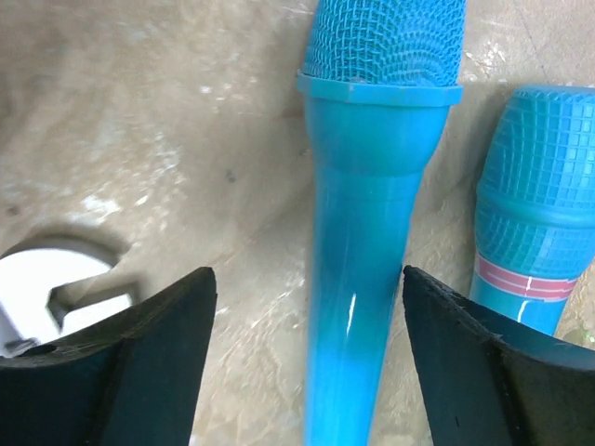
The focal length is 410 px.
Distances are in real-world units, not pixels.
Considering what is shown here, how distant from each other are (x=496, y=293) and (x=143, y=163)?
5.59 inches

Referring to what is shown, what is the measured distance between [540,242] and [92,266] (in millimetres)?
163

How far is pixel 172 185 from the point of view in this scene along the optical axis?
0.527 ft

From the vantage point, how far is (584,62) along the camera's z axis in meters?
0.15

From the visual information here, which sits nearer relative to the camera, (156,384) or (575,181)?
(156,384)

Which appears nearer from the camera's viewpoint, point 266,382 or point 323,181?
point 323,181

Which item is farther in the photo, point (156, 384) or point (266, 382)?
point (266, 382)

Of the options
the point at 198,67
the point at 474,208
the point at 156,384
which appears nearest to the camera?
the point at 156,384

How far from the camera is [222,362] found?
0.19m

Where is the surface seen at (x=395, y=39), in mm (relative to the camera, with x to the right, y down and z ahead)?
(26, -49, 107)

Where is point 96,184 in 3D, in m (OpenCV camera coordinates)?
(-0.079, -0.015, 0.160)

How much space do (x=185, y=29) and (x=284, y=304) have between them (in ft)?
0.38

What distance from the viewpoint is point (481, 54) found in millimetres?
145

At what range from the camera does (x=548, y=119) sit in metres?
0.12

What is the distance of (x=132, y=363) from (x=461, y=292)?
146 mm

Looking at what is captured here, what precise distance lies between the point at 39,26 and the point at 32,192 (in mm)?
61

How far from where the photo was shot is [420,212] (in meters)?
0.17

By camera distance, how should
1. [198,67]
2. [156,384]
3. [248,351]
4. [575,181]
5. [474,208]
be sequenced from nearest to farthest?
[156,384]
[575,181]
[198,67]
[474,208]
[248,351]

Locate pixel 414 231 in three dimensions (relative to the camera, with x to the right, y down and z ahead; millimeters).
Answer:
(49, 4, 169)

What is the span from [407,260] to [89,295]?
0.14 meters

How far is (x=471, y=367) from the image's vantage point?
85 millimetres

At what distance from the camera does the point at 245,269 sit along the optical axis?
17.4 centimetres

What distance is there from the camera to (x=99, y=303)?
0.17 metres
